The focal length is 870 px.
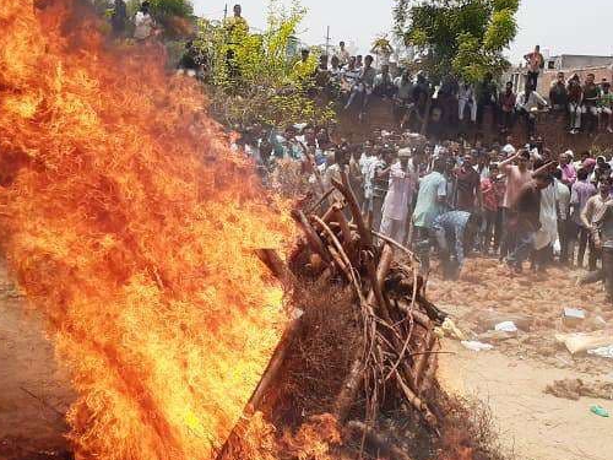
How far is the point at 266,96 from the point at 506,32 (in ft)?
31.4

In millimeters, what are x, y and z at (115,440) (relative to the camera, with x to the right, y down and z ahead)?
(-1239, 1370, 5830)

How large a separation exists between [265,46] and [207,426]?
19.7 meters

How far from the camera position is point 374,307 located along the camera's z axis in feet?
20.3

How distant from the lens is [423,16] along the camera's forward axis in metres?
29.7

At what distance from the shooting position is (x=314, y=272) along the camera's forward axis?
6.41 meters

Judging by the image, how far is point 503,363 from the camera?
10.8 m

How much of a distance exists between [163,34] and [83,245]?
17.0m

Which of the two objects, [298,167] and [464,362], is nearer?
[464,362]

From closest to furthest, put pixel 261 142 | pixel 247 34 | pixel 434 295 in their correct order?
pixel 434 295
pixel 261 142
pixel 247 34

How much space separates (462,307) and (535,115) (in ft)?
46.2

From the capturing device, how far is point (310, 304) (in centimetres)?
585

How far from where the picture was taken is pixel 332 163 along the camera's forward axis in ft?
55.9

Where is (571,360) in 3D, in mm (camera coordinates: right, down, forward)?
(3408, 1662, 11134)

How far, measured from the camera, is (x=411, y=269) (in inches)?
269

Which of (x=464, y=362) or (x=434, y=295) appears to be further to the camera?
(x=434, y=295)

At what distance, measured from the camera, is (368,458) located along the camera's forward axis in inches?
209

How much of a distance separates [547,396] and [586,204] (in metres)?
6.72

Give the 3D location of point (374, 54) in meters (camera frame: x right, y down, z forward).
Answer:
(2.35, -6.06, 29.73)

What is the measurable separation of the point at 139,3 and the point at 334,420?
17.5 metres

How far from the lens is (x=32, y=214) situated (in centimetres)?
626

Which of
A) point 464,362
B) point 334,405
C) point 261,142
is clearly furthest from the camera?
point 261,142
